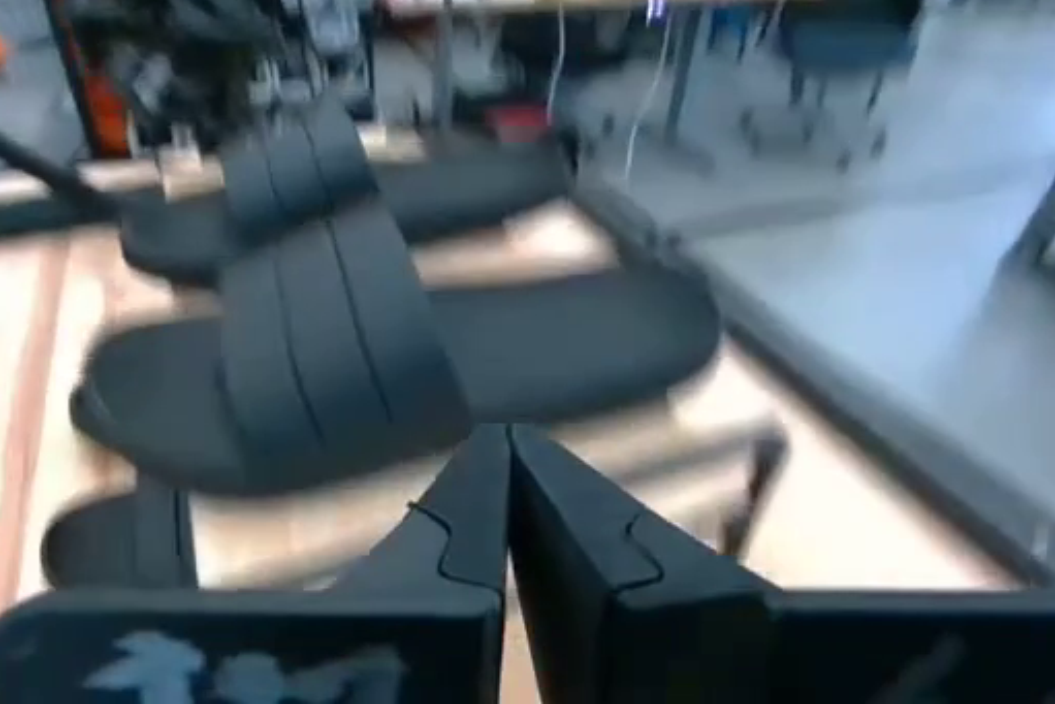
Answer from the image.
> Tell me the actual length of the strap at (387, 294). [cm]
10.3 cm
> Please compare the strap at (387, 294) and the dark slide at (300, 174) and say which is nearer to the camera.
The strap
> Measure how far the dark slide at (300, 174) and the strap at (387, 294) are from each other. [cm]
13.2 cm
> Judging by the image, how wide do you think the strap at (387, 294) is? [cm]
2.7 cm
